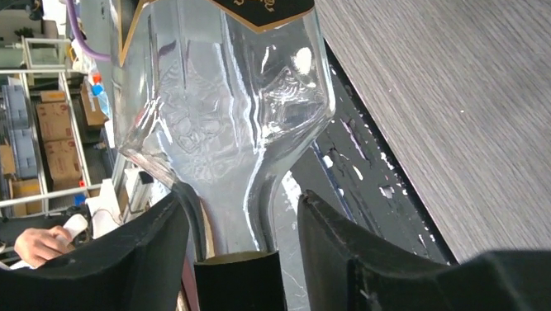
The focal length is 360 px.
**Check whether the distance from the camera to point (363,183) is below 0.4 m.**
Yes

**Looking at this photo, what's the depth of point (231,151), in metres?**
0.110

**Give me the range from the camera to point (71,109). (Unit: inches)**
146.6

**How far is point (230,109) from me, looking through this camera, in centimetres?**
10.7

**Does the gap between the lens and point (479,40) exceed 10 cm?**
Yes

